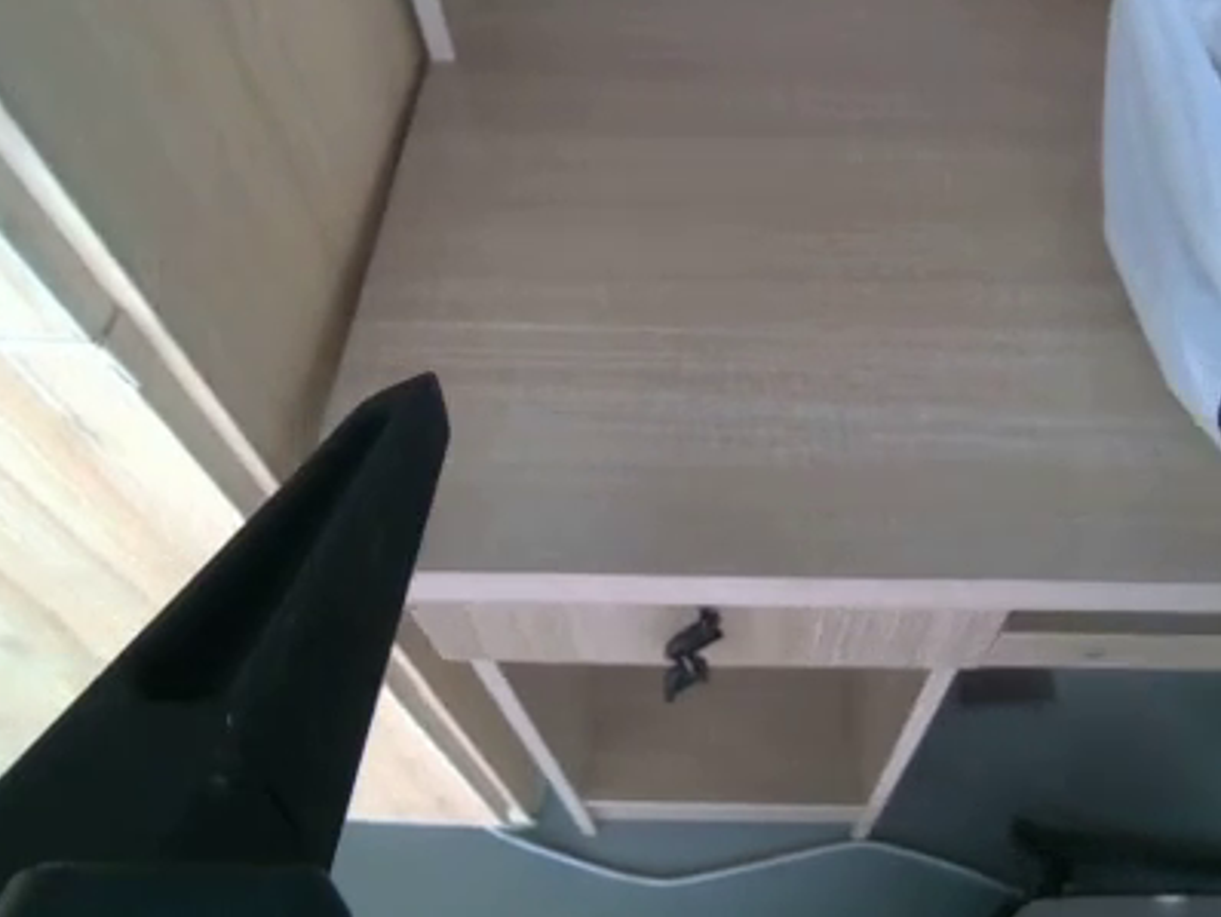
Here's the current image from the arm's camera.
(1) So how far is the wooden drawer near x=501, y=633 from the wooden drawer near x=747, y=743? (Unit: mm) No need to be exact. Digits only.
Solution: 517
